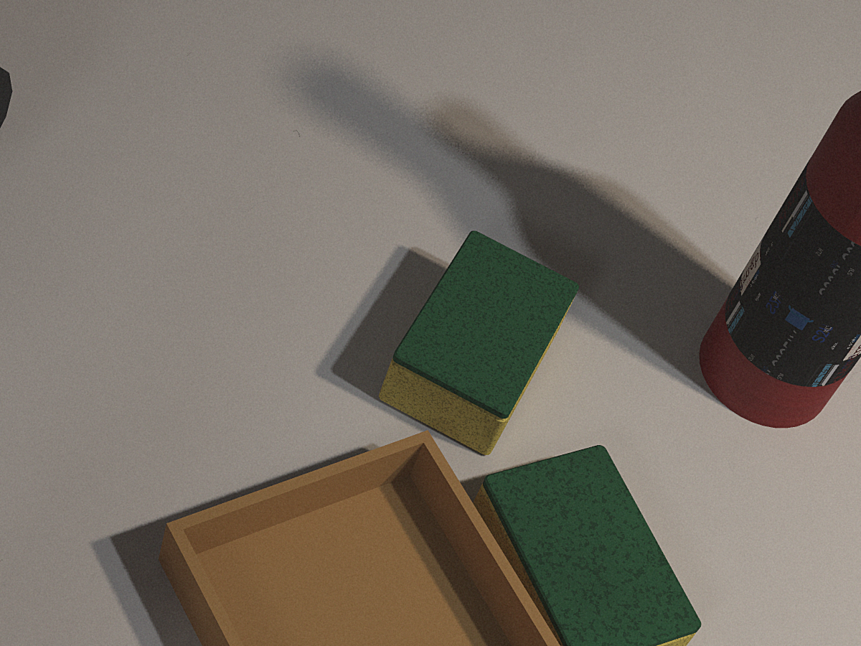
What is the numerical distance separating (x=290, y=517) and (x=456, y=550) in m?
0.082

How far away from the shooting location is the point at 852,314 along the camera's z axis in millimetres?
878

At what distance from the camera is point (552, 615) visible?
2.700 ft

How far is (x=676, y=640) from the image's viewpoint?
0.838 meters

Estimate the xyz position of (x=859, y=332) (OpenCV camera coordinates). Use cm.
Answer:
(21.6, 0.5, 89.4)

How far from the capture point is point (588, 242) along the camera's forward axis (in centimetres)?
100.9

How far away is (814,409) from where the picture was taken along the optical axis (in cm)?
95.4

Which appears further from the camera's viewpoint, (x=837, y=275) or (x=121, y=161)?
(x=121, y=161)

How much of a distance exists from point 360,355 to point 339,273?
54mm

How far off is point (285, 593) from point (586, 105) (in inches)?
15.51

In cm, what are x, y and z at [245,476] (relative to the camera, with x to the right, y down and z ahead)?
(-9.0, 7.5, 86.4)

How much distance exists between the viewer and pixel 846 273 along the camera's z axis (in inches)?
33.75

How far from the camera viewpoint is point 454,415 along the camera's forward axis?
89.0cm

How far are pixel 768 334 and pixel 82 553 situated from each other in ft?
1.185

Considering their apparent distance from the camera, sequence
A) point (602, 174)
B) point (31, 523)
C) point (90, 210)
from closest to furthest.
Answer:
1. point (31, 523)
2. point (90, 210)
3. point (602, 174)

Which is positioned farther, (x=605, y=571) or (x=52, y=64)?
(x=52, y=64)

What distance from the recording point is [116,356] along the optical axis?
2.913ft
